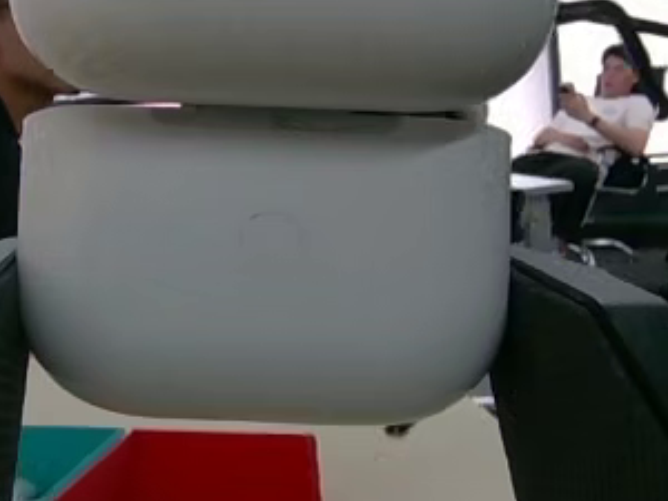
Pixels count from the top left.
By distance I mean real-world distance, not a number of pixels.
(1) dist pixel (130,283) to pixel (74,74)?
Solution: 21 millimetres
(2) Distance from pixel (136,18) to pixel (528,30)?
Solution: 35 millimetres
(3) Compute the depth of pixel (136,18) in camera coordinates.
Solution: 74 millimetres
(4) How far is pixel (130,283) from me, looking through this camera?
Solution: 84 millimetres
